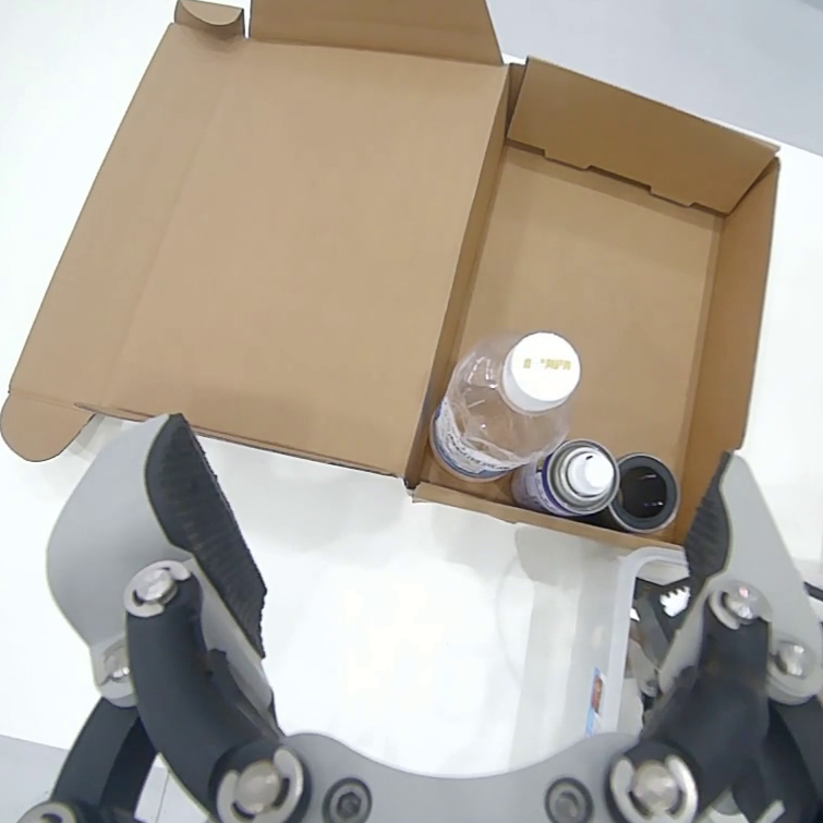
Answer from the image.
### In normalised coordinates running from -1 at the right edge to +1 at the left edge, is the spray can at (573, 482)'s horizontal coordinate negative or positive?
negative

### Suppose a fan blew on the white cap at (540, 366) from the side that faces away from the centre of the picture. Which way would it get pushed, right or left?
left

